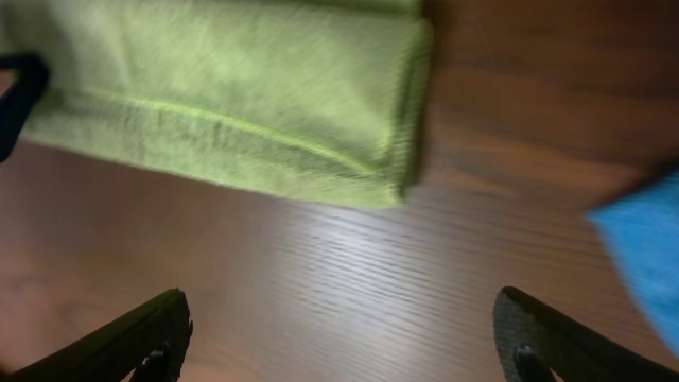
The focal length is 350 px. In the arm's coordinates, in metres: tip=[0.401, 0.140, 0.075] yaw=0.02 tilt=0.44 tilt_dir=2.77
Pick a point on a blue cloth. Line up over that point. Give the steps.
Blue cloth: at (638, 222)
Spot straight below the gripper: (407, 217)
Offset right in the picture: about 0.088 m
Offset up in the picture: about 0.013 m
Picture right, in the arm's axes = (cos(yaw), sin(yaw)) = (cos(0.02), sin(0.02)) = (1.000, 0.020)
Picture up, in the arm's axes = (-sin(yaw), cos(yaw)) = (-0.020, 1.000)
Move = offset right * picture right + offset up * picture up = 0.088 * (1.000, 0.020) + 0.013 * (-0.020, 1.000) = (0.088, 0.015) m
Goal = tip + move = (0.401, 0.140) + (0.088, 0.015) = (0.489, 0.155) m
Distance to move = sqrt(0.088^2 + 0.015^2) = 0.089 m
Lined up to begin with (within 0.02 m)? 0.089 >= 0.02, so no
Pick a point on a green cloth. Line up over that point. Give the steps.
Green cloth: at (250, 94)
Spot straight below the gripper: (407, 217)
Offset right in the picture: about -0.079 m
Offset up in the picture: about 0.059 m
Picture right, in the arm's axes = (cos(yaw), sin(yaw)) = (cos(0.02), sin(0.02)) = (1.000, 0.020)
Picture up, in the arm's axes = (-sin(yaw), cos(yaw)) = (-0.020, 1.000)
Move = offset right * picture right + offset up * picture up = -0.079 * (1.000, 0.020) + 0.059 * (-0.020, 1.000) = (-0.080, 0.057) m
Goal = tip + move = (0.401, 0.140) + (-0.080, 0.057) = (0.321, 0.197) m
Distance to move = sqrt((-0.080)^2 + 0.057^2) = 0.098 m
Lined up to begin with (within 0.02 m)? 0.098 >= 0.02, so no
